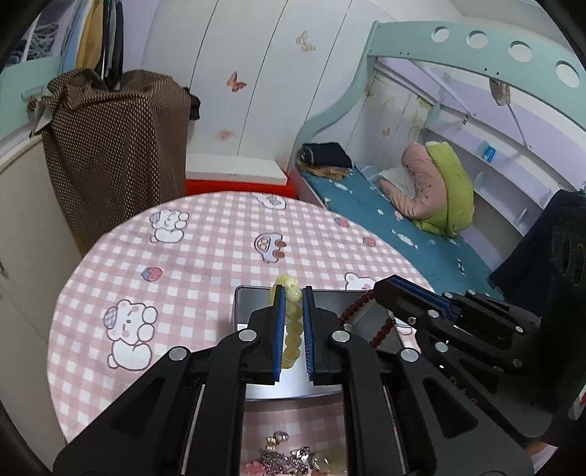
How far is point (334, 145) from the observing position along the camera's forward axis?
4.613ft

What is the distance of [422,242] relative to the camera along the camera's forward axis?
3.690 feet

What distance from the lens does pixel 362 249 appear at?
1.277 ft

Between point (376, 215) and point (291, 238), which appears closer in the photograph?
point (291, 238)

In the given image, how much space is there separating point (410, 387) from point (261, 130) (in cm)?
151.4

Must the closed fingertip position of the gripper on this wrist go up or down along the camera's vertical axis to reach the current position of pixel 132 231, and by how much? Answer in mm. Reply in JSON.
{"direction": "up", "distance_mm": 41}

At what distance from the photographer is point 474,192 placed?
128.2 centimetres

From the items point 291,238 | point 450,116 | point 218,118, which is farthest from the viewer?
point 450,116

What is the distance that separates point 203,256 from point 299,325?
19.8 centimetres

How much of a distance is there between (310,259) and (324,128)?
4.550ft

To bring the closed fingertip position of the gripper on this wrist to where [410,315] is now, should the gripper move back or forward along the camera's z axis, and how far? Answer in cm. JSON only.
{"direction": "back", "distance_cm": 1.8}

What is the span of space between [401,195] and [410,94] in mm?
938

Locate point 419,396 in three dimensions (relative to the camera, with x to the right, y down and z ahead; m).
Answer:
(0.037, 0.047, 0.046)

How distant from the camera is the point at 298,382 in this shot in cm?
12.6

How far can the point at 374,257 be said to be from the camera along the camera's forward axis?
0.38 m

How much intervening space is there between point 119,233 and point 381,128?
72.64 inches

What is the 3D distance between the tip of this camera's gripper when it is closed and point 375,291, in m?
0.06

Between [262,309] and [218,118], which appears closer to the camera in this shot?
[262,309]

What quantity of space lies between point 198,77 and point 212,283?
1.31 meters

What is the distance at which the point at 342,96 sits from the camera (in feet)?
4.32

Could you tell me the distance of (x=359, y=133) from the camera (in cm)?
155.0

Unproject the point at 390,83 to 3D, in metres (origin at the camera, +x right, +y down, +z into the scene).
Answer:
(0.746, -1.165, 1.311)

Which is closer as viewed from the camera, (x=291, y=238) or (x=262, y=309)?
(x=262, y=309)

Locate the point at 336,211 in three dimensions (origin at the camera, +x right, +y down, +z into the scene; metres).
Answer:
(0.209, -0.119, 1.090)

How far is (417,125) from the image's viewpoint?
162.2cm

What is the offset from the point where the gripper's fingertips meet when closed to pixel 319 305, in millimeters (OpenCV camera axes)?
(24, 30, 70)

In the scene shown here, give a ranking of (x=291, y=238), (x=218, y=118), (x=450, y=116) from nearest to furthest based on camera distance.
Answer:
(x=291, y=238), (x=218, y=118), (x=450, y=116)
